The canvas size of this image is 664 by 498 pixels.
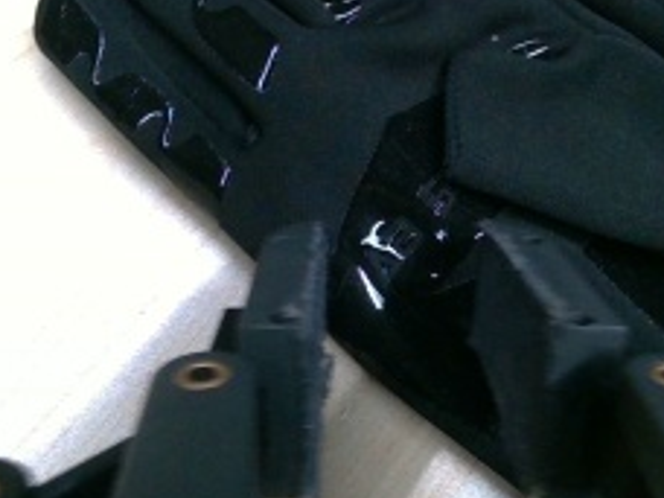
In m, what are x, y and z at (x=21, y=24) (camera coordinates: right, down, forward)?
(-0.065, -0.047, 0.133)

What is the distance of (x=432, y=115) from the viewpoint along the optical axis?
0.373 ft

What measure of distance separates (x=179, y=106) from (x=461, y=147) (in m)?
0.05

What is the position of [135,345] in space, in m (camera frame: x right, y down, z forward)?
(-0.034, 0.017, 0.110)

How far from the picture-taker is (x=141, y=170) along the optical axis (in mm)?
119

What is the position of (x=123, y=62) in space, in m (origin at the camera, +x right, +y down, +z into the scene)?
(-0.036, -0.033, 0.111)

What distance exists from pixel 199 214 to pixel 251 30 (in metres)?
0.04

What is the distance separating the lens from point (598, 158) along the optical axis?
110mm

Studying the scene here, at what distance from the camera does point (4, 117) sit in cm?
12.4

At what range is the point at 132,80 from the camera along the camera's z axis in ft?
0.36

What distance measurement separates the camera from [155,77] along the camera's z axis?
110mm

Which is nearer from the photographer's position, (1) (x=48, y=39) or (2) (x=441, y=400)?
(2) (x=441, y=400)

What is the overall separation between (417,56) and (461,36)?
0.040 ft

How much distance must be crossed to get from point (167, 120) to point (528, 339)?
6.8 centimetres

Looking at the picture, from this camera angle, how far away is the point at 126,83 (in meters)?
0.11

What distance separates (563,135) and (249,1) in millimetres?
66

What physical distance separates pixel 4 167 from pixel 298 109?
0.06 meters

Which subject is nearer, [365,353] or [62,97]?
[365,353]

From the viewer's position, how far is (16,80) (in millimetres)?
127

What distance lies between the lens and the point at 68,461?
10.2 cm

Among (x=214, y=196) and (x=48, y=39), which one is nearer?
(x=214, y=196)
